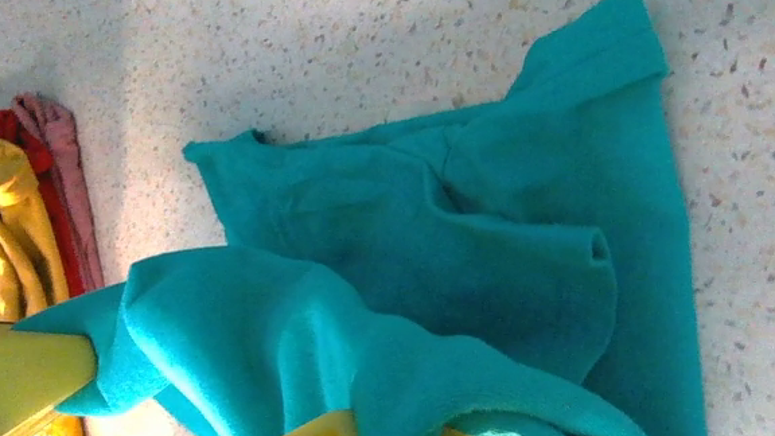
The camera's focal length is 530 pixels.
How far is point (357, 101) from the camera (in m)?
0.225
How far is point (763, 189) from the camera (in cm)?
14.7
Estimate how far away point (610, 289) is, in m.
0.165
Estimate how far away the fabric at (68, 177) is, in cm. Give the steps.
Real span ≈ 12.1 cm
Edge pixels: (35, 95), (98, 250)
Apparent span = √((98 − 35)² + (250 − 95)²) = 167 px
Distance = focal length × real span ÷ apparent span = 530 × 12.1 ÷ 167 = 38.4 cm
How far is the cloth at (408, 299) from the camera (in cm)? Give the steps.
Real span ≈ 20.7 cm
Edge pixels: (66, 332), (690, 272)
Apparent span = √((690 − 66)² + (332 − 272)²) = 627 px
Distance = focal length × real span ÷ apparent span = 530 × 20.7 ÷ 627 = 17.5 cm
